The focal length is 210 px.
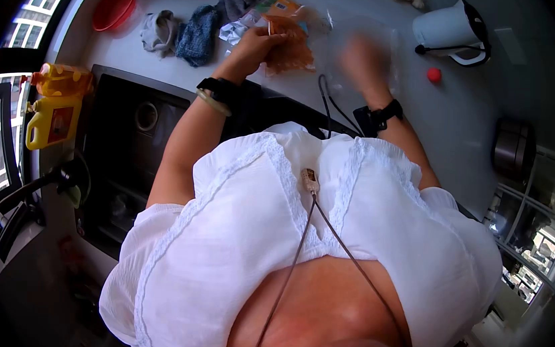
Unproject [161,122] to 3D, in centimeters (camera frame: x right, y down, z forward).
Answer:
(-41.6, -18.4, 63.7)

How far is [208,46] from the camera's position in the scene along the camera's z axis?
0.402 metres

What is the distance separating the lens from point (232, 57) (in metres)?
0.285

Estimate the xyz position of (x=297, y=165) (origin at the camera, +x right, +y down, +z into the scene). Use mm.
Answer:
(18, -8, 194)

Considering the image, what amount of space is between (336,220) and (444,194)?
214 mm

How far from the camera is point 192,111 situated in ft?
0.957

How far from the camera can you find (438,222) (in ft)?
0.486

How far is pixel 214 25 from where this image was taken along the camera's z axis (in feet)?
1.305

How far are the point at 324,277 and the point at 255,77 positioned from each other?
43.8 centimetres

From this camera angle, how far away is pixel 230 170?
7.27 inches

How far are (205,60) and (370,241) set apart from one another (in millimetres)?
498

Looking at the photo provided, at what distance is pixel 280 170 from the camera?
0.592 ft

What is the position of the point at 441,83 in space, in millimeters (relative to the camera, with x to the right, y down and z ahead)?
(543, -308, 474)

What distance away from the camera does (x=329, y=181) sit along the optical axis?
201mm

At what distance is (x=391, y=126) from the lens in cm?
31.4
